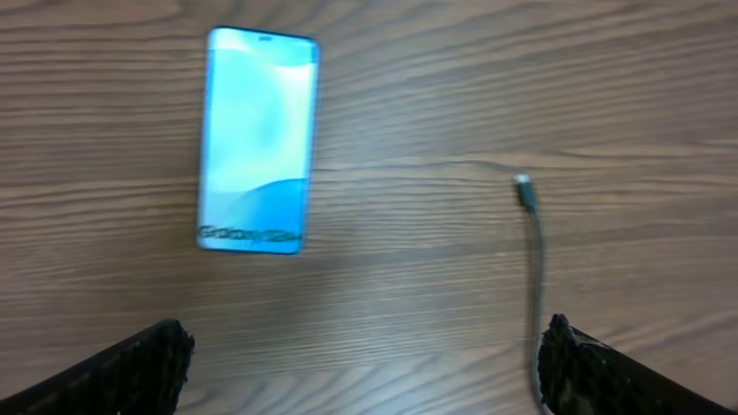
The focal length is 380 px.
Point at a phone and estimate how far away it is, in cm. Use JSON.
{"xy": [256, 137], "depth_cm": 26.7}
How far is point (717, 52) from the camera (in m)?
0.33
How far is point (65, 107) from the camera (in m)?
0.26
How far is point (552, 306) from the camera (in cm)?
32.7
